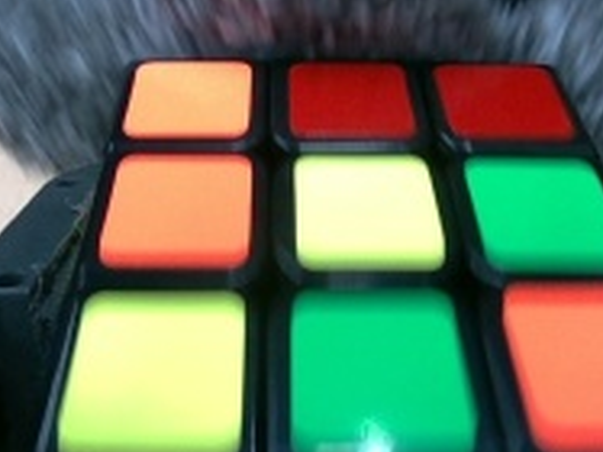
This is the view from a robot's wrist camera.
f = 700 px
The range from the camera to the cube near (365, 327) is 6.5cm.
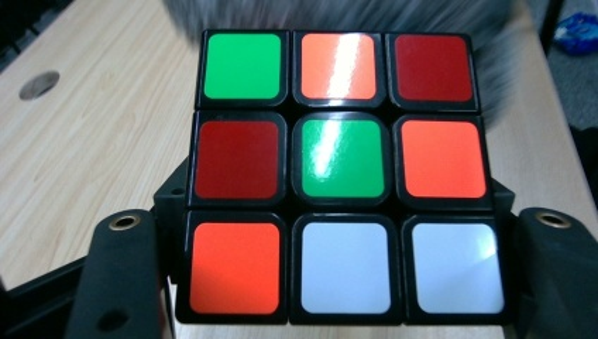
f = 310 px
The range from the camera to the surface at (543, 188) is 18.5cm.
